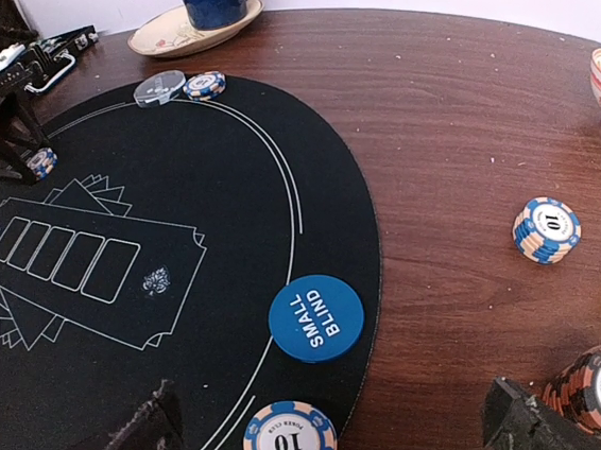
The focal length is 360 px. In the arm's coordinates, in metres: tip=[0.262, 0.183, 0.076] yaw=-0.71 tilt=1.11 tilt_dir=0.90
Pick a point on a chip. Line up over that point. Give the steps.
Chip: pixel (290, 436)
Spot straight below the gripper: (348, 431)
Error right in the image ≈ -0.025 m
Error up in the image ≈ -0.003 m
Image right, in the arm's axes = (cos(yaw), sin(yaw)) = (cos(-0.71), sin(-0.71)) = (0.758, -0.652)
Image up, in the arm's axes = (-sin(yaw), cos(yaw)) = (0.652, 0.758)
Move = error right · image right + error up · image up = -0.025 · (0.758, -0.652) + (-0.003) · (0.652, 0.758) = (-0.021, 0.014) m
New position = tip + move = (0.262, 0.183) + (-0.021, 0.014) = (0.241, 0.197) m
Length of the move = √((-0.021)² + 0.014²) = 0.025 m
Lined up already (within 0.02 m)? 0.025 ≥ 0.02, so no
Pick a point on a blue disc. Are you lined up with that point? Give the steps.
Blue disc: pixel (316, 316)
Spot straight below the gripper: (348, 431)
Error right in the image ≈ -0.014 m
Error up in the image ≈ 0.058 m
Image right, in the arm's axes = (cos(yaw), sin(yaw)) = (cos(-0.71), sin(-0.71)) = (0.758, -0.652)
Image up, in the arm's axes = (-sin(yaw), cos(yaw)) = (0.652, 0.758)
Move = error right · image right + error up · image up = -0.014 · (0.758, -0.652) + 0.058 · (0.652, 0.758) = (0.027, 0.053) m
New position = tip + move = (0.262, 0.183) + (0.027, 0.053) = (0.289, 0.236) m
Length of the move = √(0.027² + 0.053²) = 0.059 m
Lined up (within 0.02 m)? 0.059 ≥ 0.02, so no
